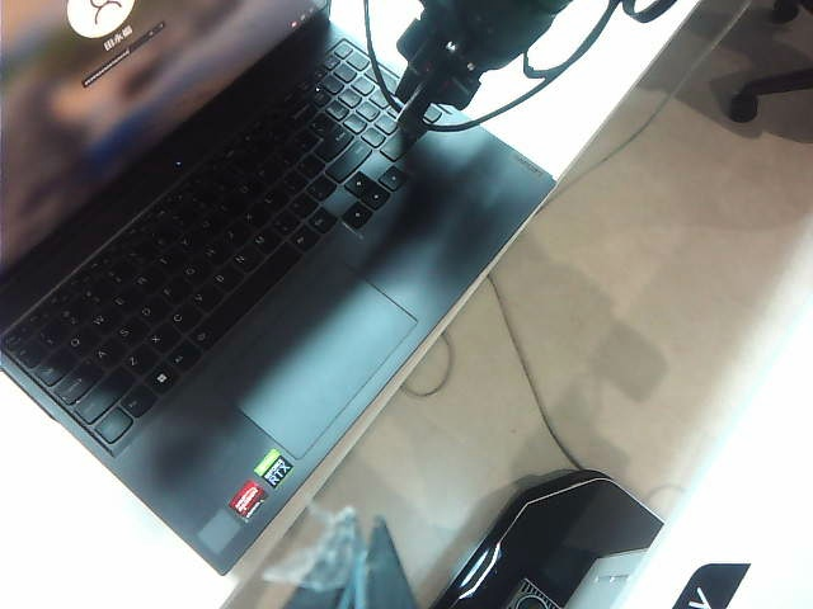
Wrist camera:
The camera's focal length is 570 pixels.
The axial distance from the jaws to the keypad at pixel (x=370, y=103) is 41.6 centimeters.
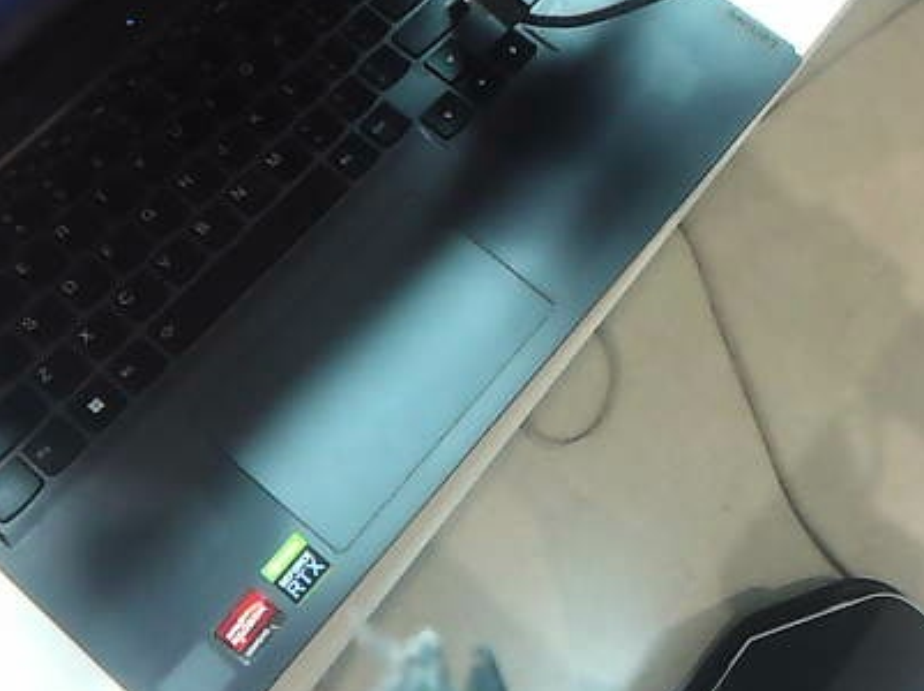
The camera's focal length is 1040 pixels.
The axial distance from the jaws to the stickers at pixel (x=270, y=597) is 19.3 centimeters.
